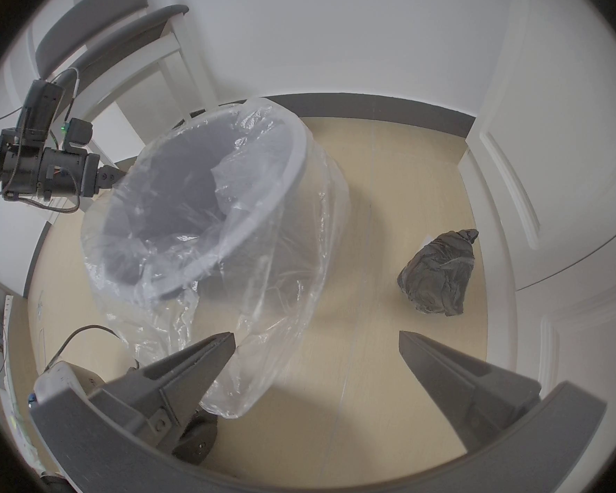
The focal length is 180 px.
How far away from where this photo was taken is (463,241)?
147mm

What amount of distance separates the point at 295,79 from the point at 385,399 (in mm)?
873

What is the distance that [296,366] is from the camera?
0.849 feet

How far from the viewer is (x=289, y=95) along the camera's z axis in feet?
1.749

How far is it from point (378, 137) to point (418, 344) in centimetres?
60.3

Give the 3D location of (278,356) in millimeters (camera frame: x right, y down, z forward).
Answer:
(-49, 181, 267)

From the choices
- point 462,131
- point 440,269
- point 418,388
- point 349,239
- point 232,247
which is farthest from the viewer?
point 462,131

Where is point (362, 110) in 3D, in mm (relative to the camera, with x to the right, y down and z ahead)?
(190, -480, 526)

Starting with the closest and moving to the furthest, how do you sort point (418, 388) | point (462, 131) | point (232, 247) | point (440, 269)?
point (232, 247) < point (440, 269) < point (418, 388) < point (462, 131)

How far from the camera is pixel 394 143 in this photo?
0.473 metres

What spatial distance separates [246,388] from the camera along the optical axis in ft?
0.794

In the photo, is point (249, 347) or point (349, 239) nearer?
point (249, 347)

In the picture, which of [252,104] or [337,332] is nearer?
[252,104]

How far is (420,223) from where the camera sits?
34.4 centimetres

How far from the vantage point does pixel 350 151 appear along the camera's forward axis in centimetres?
47.2

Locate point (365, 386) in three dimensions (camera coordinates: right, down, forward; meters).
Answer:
(0.089, 0.220, 0.230)

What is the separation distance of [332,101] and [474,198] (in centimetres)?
54.3

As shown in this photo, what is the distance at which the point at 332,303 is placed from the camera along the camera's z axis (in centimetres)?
30.0

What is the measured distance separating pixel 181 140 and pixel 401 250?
1.300 ft

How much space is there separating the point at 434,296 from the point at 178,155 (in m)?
0.338

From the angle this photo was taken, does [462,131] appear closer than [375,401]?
No

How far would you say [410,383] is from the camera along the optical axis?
22.0 cm

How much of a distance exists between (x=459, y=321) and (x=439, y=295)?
0.631 ft
